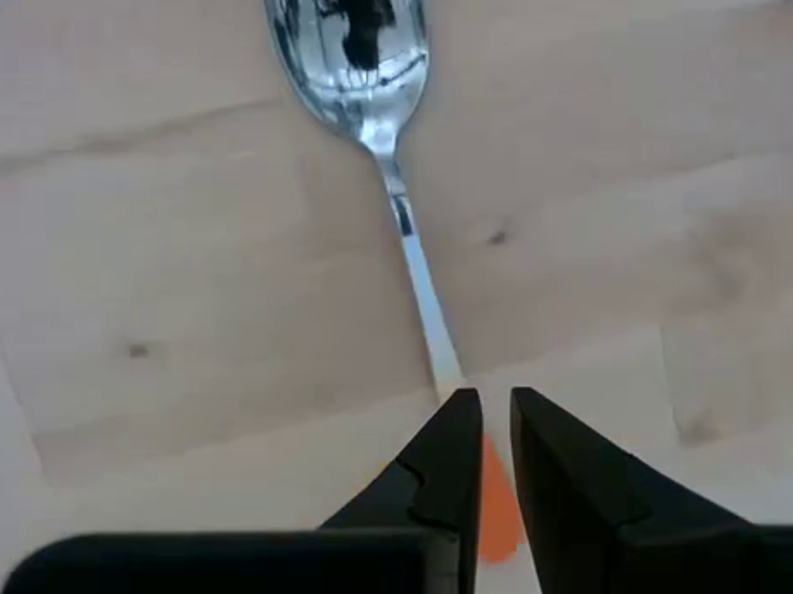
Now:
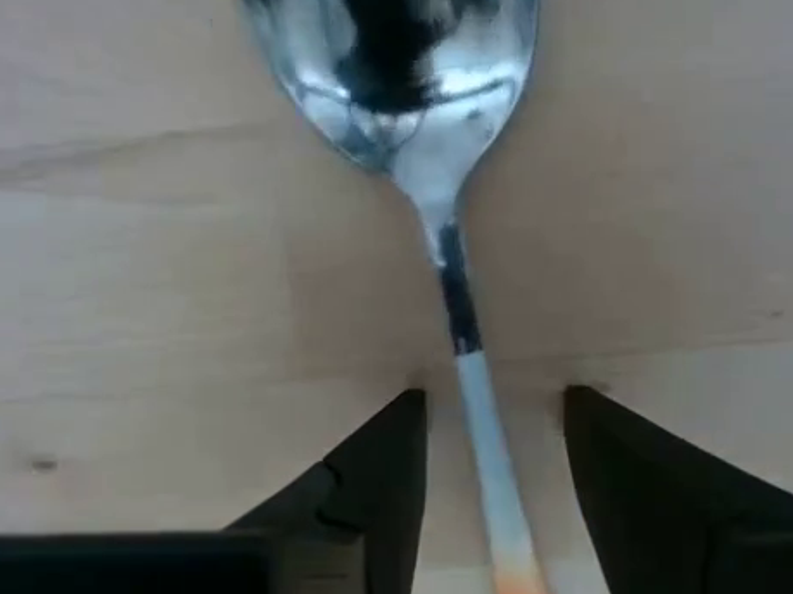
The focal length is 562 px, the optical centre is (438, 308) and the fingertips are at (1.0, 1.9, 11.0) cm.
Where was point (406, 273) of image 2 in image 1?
[368, 192]
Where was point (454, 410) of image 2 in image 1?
[402, 271]
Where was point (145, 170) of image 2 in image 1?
[199, 136]
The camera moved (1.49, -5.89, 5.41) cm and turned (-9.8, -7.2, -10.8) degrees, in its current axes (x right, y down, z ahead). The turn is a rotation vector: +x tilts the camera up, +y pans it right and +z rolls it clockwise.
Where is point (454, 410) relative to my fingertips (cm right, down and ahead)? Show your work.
Match in image 1: (402, 271)
Lens distortion: small
Without the rotation = (402, 271) rotated by (9.8, 7.2, 10.8) degrees = (489, 173)
Disparity in y = 173 - 410 = -237 px
Pixels from centre = 173 - 308 = -135 px
Depth = (focal length * move down - pixels from centre * move ahead) / disparity = (562 * (-5.89) - (-135) * 5.41) / (-237) = (-3310.18 - (-730.35)) / (-237) = -2579.83 / (-237) = 10.9 cm
Right of the camera = (x - centre x) * depth / focal length = (454 - 438) * 10.9 / 562 = 0.3 cm
Down from the camera = (y - centre y) * depth / focal length = (410 - 308) * 10.9 / 562 = 2.0 cm
From the fingertips = (right, down, depth) - fingertips = (0.3, 2.0, 10.9) - (1.0, 1.9, 11.0) = (-0.7, 0.1, -0.1) cm
Would closing now pinch that exact spot? yes
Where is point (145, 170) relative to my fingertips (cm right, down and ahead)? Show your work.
Match in image 1: (199, 136)
Lens distortion: small
Without the rotation = (199, 136) rotated by (9.8, 7.2, 10.8) degrees = (310, -4)
Disparity in y = -4 - 170 = -174 px
Pixels from centre = -4 - 308 = -312 px
Depth = (focal length * move down - pixels from centre * move ahead) / disparity = (562 * (-5.89) - (-312) * 5.41) / (-174) = (-3310.18 - (-1687.92)) / (-174) = -1622.26 / (-174) = 9.3 cm
Right of the camera = (x - centre x) * depth / focal length = (145 - 438) * 9.3 / 562 = -4.8 cm
Down from the camera = (y - centre y) * depth / focal length = (170 - 308) * 9.3 / 562 = -2.3 cm
From the fingertips = (right, down, depth) - fingertips = (-4.8, -2.3, 9.3) - (1.0, 1.9, 11.0) = (-5.8, -4.2, -1.7) cm
Would closing now pinch that exact spot? no
